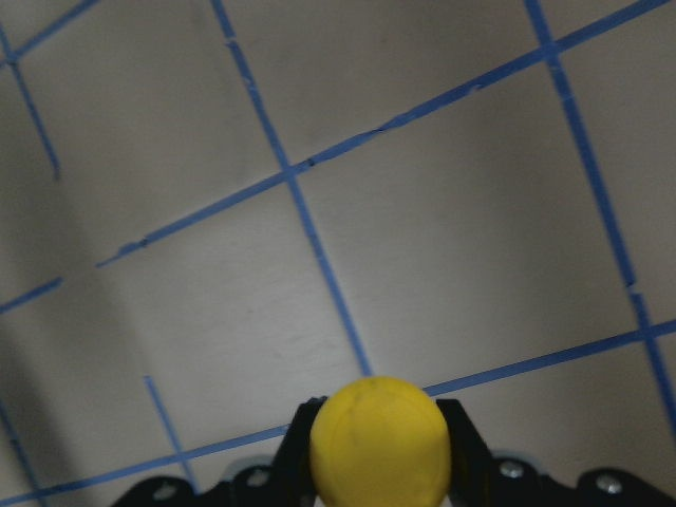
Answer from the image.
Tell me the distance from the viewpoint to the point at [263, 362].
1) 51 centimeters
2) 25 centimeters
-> 1
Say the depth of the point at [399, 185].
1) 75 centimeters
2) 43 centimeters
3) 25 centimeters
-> 2
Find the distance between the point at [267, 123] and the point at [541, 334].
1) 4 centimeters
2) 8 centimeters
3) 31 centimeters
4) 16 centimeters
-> 3
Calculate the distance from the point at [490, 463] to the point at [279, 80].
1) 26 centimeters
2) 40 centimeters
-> 2
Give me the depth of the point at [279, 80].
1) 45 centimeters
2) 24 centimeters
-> 1
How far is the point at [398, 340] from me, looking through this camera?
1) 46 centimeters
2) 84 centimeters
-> 1
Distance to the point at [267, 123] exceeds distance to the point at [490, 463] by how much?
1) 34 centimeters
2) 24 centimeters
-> 1
